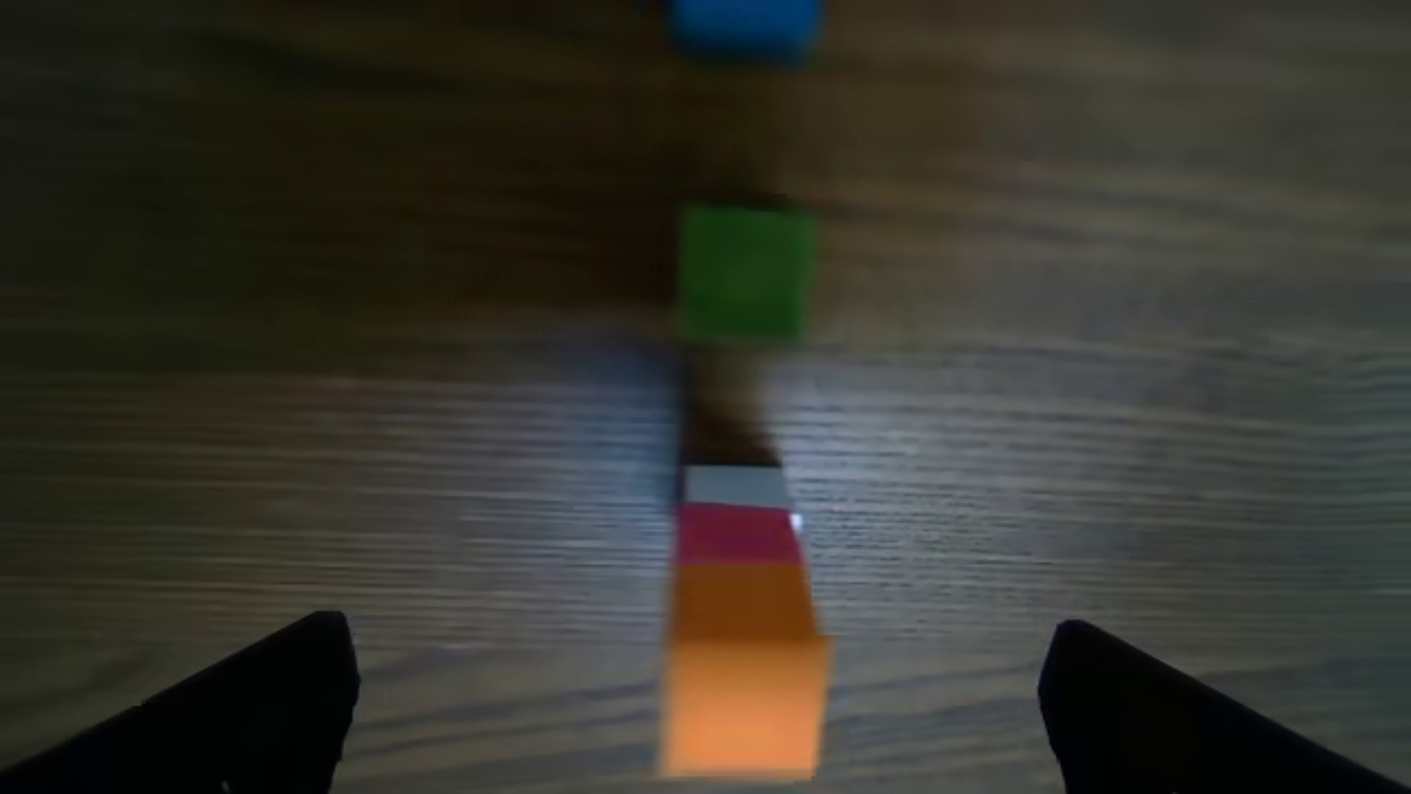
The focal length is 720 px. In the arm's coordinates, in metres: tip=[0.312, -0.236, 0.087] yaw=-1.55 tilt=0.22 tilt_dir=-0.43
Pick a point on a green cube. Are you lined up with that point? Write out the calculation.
Green cube: pixel (746, 270)
Where the gripper would land: (686, 557)
Gap right in the image: about 0.013 m
Gap up in the image: about 0.047 m
Image right, in the arm's axes = (cos(yaw), sin(yaw)) = (cos(-1.55), sin(-1.55)) = (0.021, -1.000)
Image up, in the arm's axes = (-sin(yaw), cos(yaw)) = (1.000, 0.021)
Move = gap right * image right + gap up * image up = 0.013 * (0.021, -1.000) + 0.047 * (1.000, 0.021) = (0.047, -0.012) m
New position = tip + move = (0.312, -0.236) + (0.047, -0.012) = (0.359, -0.248) m
Distance to move = sqrt(0.047^2 + (-0.012)^2) = 0.049 m
Lined up (within 0.02 m)? 0.049 >= 0.02, so no
